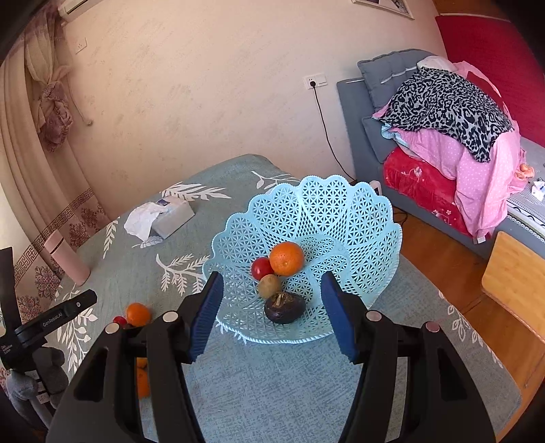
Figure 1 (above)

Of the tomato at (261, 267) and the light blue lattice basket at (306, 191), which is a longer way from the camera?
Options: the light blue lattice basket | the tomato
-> the light blue lattice basket
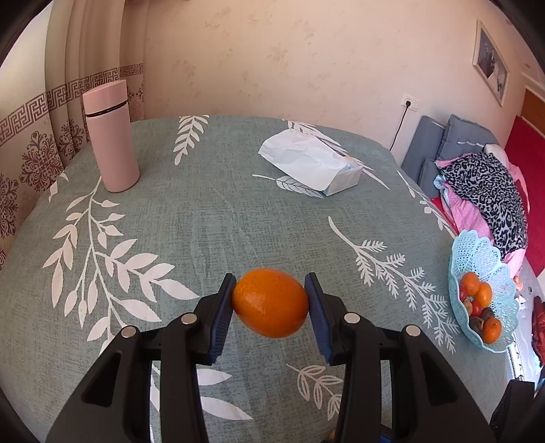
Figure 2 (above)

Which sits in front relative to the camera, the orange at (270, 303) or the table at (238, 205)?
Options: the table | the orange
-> the orange
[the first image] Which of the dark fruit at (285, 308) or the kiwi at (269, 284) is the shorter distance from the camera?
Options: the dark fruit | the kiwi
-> the dark fruit
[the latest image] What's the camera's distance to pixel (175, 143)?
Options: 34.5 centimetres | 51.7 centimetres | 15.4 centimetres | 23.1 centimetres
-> 34.5 centimetres
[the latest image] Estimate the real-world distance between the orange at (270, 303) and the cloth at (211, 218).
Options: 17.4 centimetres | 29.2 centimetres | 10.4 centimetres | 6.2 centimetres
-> 17.4 centimetres
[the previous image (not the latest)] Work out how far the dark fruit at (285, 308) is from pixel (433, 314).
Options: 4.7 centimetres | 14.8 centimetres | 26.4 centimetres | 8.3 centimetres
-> 14.8 centimetres
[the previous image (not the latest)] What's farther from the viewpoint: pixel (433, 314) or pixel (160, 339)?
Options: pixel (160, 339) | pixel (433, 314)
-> pixel (433, 314)
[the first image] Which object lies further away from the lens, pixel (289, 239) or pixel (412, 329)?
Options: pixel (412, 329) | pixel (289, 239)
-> pixel (289, 239)
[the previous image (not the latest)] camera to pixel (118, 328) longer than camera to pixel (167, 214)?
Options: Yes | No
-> No
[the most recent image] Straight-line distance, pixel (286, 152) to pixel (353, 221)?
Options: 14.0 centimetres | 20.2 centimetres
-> 14.0 centimetres
